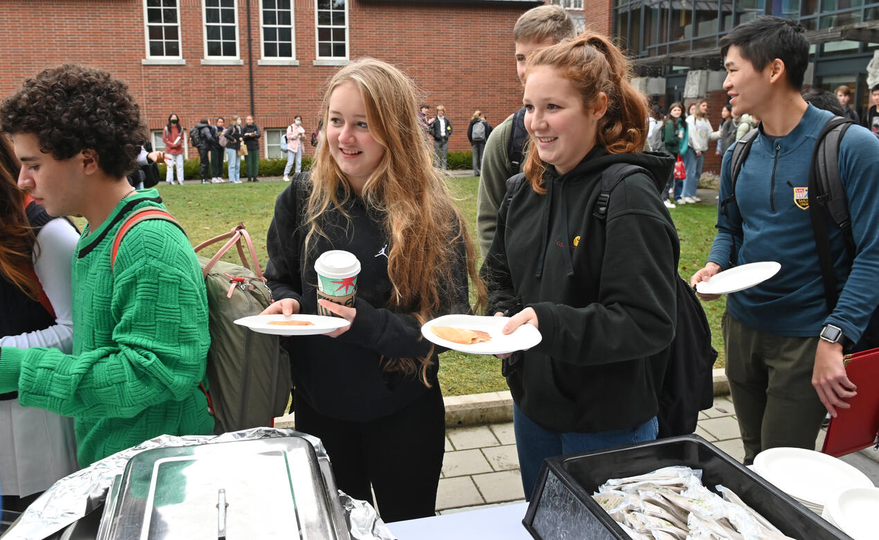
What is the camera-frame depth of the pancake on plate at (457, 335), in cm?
163.3
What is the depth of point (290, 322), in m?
1.758
